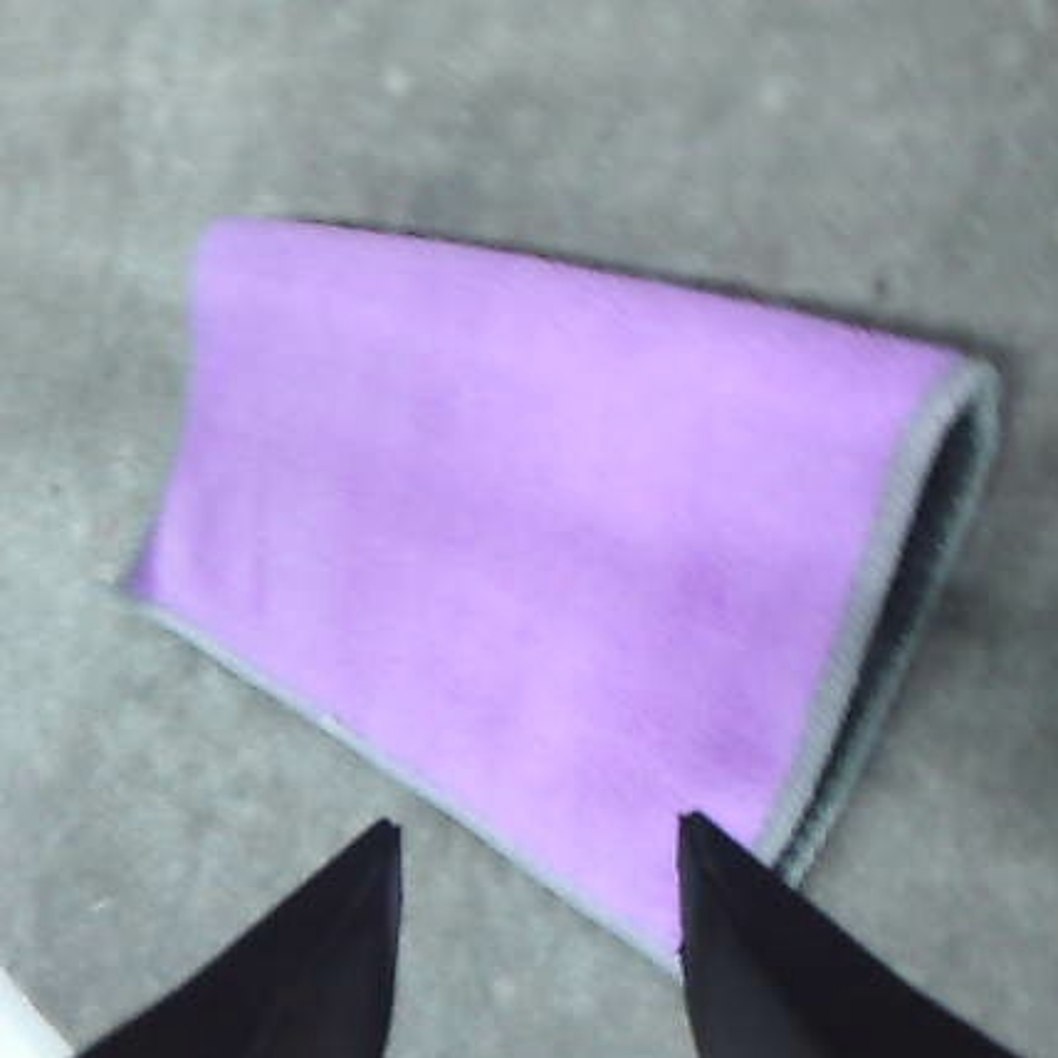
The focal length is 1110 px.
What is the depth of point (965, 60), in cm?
21.6
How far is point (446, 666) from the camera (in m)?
0.265
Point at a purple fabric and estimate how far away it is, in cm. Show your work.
Position in the image: (527, 517)
Edges: (396, 768), (592, 272)
Span in the image = sqrt((592 - 396)^2 + (768 - 272)^2) = 533 px
True span ≈ 12.6 cm
Distance from the camera = focal length * true span / span in the image = 1110 * 12.6 / 533 = 26.2 cm
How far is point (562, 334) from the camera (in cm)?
24.8
